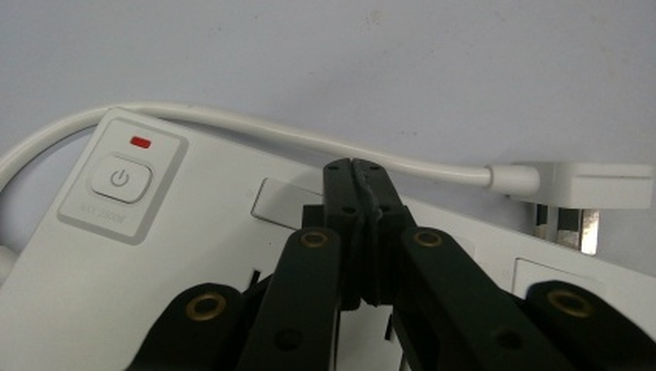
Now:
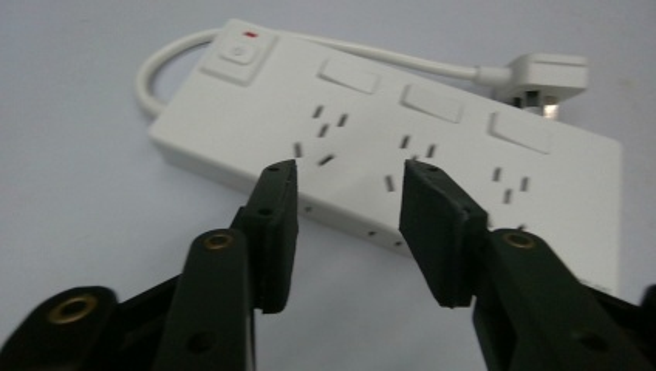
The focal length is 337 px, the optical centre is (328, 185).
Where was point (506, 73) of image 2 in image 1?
[533, 179]
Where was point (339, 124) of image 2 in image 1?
hidden
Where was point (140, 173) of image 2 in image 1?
out of view
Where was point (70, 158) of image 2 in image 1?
out of view
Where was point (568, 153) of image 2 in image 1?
hidden
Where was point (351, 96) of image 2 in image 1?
hidden
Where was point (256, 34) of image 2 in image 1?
[149, 141]
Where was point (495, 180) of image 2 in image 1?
out of view
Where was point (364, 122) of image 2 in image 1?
hidden
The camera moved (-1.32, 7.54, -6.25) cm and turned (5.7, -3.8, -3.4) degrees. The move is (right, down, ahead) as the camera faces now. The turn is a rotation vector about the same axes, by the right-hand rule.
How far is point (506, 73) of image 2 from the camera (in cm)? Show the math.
Same point in image 1: (533, 179)
Lens distortion: small
Corrected for the turn = (533, 179) rotated by (-5.7, 3.8, 3.4) degrees = (565, 227)
Disparity in y = 227 - 73 = 154 px
Pixels from centre = 227 - 185 = 42 px
Depth = (focal length * move down - pixels from centre * move ahead) / disparity = (337 * 7.54 - 42 * (-6.25)) / 154 = (2540.98 - (-262.5)) / 154 = 2803.48 / 154 = 18.2 cm
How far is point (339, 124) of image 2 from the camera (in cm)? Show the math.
Same point in image 1: hidden, so can't triangulate
Depth by eye ≈ 16.2 cm
